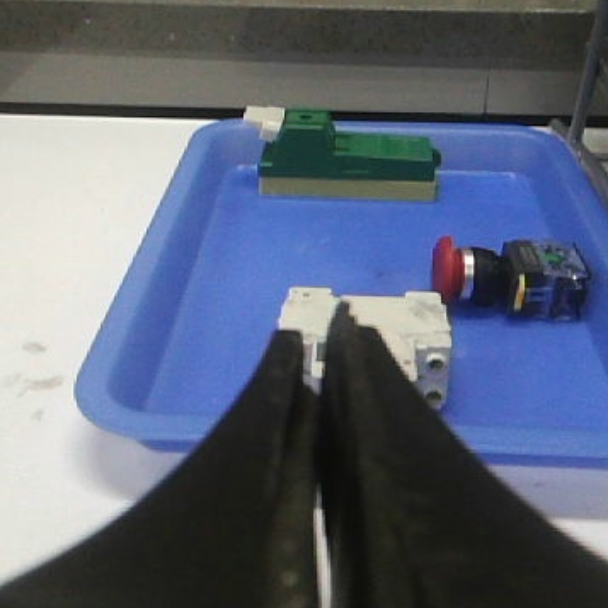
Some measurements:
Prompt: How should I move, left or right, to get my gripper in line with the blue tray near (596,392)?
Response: right

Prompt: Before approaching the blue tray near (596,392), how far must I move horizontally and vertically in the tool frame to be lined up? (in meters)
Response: right 0.127 m; down 0.146 m

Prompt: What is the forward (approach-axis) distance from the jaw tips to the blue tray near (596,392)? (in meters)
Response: 0.232 m

